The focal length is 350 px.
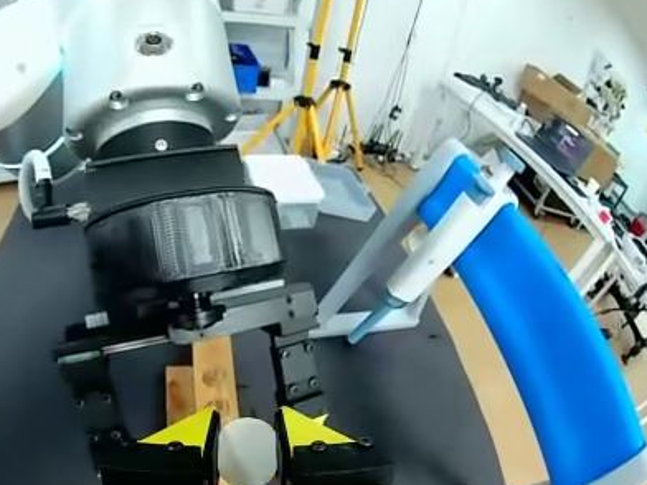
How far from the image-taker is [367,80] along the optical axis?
231.1 cm

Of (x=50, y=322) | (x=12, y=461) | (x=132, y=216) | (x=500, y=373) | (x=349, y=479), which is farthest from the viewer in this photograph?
(x=500, y=373)

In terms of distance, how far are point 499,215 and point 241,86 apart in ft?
5.30

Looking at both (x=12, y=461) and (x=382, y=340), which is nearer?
(x=12, y=461)

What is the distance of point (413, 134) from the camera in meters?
2.75

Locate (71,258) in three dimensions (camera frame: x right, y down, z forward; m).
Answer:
(-0.361, 0.014, 0.409)

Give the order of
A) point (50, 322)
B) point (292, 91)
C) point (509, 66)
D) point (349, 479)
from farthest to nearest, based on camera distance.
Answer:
point (509, 66) > point (292, 91) > point (50, 322) > point (349, 479)

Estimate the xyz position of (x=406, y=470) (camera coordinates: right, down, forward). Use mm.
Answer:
(107, 246, 321)

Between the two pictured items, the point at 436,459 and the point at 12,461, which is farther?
the point at 436,459

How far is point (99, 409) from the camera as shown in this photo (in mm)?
122

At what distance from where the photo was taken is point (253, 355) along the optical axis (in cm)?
38.3

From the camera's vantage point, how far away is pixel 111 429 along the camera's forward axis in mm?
123

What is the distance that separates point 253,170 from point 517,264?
43.1 centimetres

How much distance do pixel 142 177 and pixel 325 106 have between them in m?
2.29

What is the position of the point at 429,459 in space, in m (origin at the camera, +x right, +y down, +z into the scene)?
(0.138, 0.243, 0.337)

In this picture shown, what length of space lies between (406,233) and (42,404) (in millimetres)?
427

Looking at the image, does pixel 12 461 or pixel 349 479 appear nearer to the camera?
pixel 349 479

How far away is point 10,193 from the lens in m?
1.45

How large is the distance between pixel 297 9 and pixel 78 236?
1.94 meters

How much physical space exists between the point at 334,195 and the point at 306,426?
54.1 centimetres

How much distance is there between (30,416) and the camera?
0.24 metres

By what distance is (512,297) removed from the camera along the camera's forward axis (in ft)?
0.71

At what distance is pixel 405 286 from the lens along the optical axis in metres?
0.27
